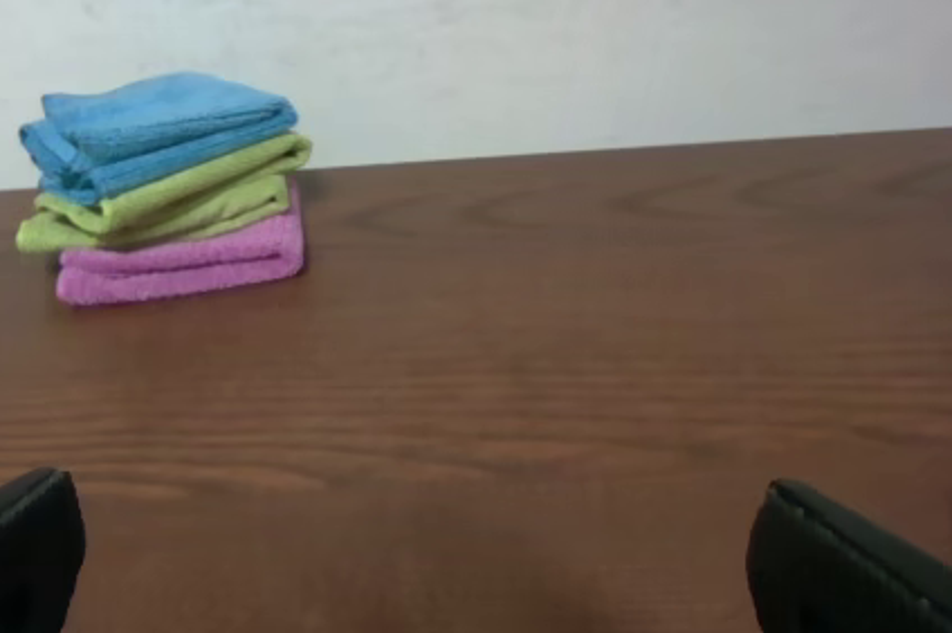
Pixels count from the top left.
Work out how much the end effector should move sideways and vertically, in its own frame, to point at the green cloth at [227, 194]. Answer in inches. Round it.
5 inches left and 4 inches down
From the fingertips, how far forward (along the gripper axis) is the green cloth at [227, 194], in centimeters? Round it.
approx. 38 centimeters
